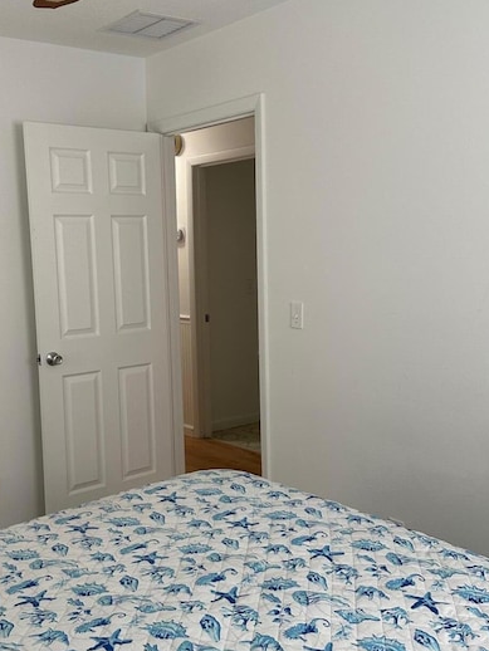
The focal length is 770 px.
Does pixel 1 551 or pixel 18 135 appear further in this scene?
pixel 18 135

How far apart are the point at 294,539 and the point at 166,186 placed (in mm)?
2618

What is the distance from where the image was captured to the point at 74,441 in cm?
381

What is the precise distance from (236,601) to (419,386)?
148 centimetres

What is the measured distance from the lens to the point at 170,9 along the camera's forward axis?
3.34 metres

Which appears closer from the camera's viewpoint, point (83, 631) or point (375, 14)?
point (83, 631)

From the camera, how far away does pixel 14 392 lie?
372 centimetres

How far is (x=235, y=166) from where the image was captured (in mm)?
6046

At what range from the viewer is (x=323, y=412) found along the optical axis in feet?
11.0

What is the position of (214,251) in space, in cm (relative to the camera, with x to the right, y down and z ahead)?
(-23, -56, 592)

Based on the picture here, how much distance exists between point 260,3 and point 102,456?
2.28m

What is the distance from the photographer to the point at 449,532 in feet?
9.53

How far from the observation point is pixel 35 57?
3.75 metres

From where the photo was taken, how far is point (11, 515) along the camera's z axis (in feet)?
12.3

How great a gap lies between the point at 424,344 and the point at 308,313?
0.60 m

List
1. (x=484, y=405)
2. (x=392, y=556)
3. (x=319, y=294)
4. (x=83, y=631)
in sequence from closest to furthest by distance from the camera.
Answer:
(x=83, y=631)
(x=392, y=556)
(x=484, y=405)
(x=319, y=294)

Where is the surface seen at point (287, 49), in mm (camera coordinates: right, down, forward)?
(180, -1182, 3368)

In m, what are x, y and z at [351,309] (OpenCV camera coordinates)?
(0.43, -0.06, 3.19)

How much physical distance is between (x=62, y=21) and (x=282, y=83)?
1.03 m

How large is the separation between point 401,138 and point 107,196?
161 centimetres

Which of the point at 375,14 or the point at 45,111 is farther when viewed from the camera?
the point at 45,111

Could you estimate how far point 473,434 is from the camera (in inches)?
110

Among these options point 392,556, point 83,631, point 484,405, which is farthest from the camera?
point 484,405
